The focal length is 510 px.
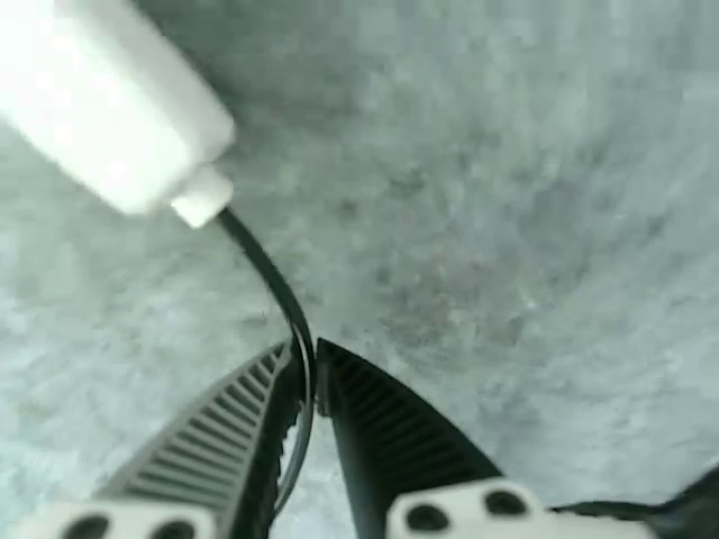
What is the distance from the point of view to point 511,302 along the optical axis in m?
0.138

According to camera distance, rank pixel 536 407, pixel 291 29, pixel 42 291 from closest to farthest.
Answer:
pixel 291 29 < pixel 42 291 < pixel 536 407

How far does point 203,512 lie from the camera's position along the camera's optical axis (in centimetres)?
7.4

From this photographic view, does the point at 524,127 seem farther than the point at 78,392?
No

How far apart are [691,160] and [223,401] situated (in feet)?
0.401

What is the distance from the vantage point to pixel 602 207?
128mm

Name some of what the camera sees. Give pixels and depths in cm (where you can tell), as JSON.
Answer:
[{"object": "white plug", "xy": [111, 111], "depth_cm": 8.4}, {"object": "thin black cable", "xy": [270, 281]}]

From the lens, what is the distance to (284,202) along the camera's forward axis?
121 millimetres

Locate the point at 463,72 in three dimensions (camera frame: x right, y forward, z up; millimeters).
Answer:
(23, 111, 43)

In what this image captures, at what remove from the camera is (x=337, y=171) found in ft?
0.389

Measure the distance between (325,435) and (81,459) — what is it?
0.074 meters

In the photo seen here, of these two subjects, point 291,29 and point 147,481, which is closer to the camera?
point 147,481

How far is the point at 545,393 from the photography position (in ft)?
0.505

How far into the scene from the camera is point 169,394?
0.474 ft

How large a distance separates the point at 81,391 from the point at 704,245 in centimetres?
17.4

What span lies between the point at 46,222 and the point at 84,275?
0.015 metres

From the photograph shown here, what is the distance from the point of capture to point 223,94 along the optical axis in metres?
0.109

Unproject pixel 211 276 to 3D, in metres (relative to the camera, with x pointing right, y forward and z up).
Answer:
(-0.037, 0.129, -0.002)
